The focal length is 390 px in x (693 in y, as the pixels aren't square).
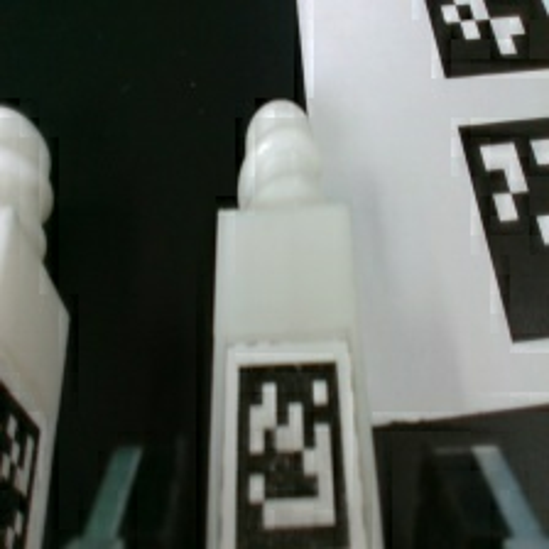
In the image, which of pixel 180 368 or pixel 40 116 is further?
pixel 40 116

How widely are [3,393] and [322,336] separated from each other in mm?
69

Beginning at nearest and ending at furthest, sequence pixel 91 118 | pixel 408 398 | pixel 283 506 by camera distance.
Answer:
1. pixel 283 506
2. pixel 408 398
3. pixel 91 118

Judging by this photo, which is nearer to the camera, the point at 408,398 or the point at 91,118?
the point at 408,398

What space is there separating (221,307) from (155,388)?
3.9 cm

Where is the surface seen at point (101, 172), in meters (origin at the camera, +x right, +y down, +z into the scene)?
(-0.060, -0.019, 0.133)

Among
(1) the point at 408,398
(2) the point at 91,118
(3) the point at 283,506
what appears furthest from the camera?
(2) the point at 91,118

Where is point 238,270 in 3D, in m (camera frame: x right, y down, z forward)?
(-0.008, 0.000, 0.081)

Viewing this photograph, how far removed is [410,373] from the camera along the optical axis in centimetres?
10.7

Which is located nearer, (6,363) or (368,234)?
(6,363)

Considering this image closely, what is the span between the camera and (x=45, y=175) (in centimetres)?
11.2

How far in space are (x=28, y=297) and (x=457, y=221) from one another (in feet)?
0.400

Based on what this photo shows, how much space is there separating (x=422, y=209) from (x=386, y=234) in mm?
14

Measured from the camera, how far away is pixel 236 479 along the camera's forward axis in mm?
67

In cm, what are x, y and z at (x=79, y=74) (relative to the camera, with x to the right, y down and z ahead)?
(-7.6, -4.2, 14.9)

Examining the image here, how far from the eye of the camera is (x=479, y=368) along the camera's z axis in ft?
0.353

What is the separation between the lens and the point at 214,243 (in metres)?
0.122

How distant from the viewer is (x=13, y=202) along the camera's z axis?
10.2 cm

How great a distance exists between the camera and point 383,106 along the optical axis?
0.141 metres

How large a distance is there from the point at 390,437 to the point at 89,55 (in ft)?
0.445

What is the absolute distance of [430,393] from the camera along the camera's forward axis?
105 mm

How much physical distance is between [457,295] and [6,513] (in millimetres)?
118

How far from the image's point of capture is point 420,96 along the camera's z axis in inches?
5.60
